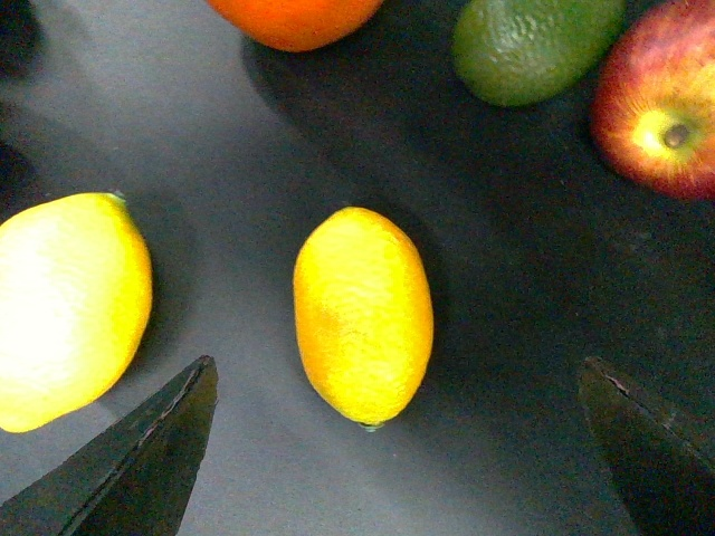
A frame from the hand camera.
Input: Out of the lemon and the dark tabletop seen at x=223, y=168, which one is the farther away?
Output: Of the lemon and the dark tabletop, the camera is farther from the dark tabletop.
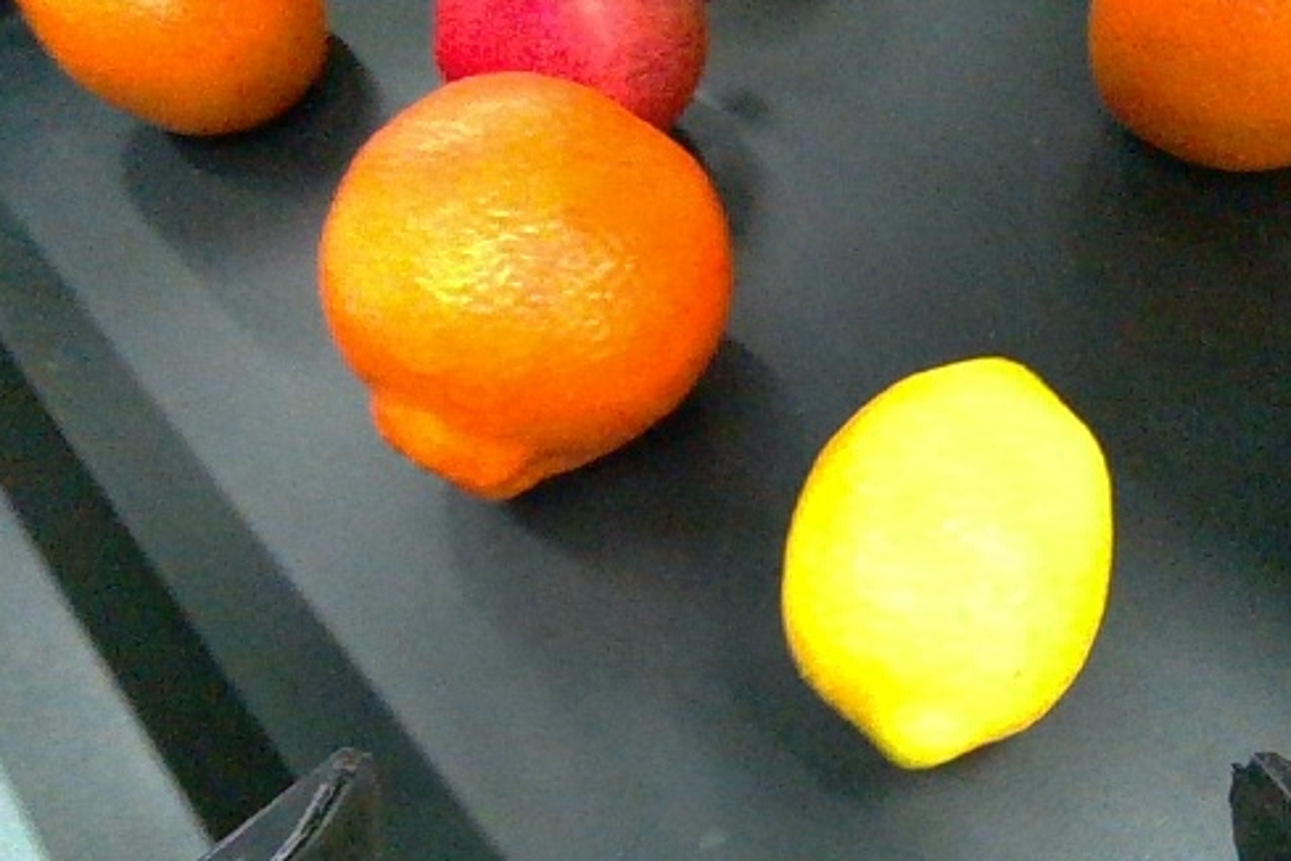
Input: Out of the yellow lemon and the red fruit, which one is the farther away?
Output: Of the yellow lemon and the red fruit, the camera is farther from the red fruit.
